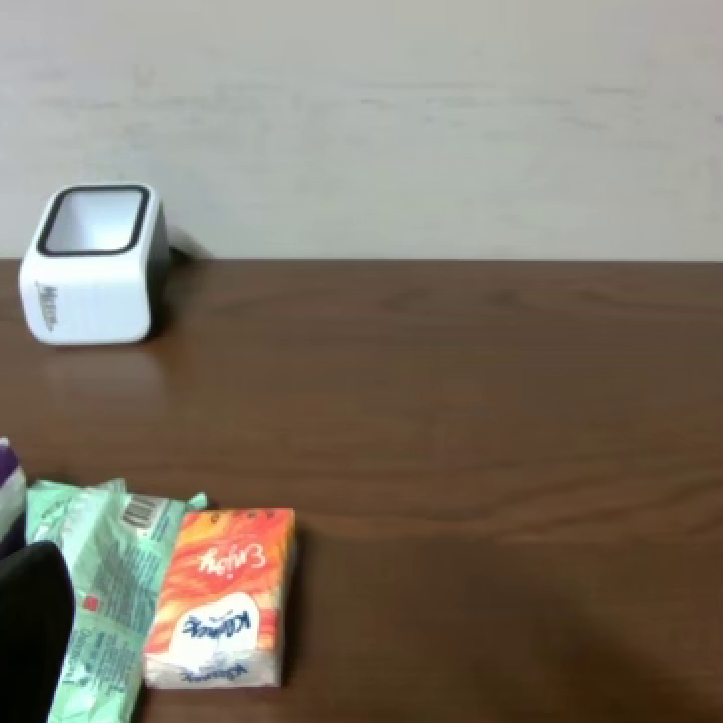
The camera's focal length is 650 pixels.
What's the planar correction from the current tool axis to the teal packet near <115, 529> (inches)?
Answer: left 4.7 inches and down 4.4 inches
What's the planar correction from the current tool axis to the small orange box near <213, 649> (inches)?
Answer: left 2.5 inches and down 4.9 inches
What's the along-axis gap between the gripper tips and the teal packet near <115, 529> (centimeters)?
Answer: around 15.2 centimeters
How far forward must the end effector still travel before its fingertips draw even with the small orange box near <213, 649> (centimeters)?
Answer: around 10.1 centimeters
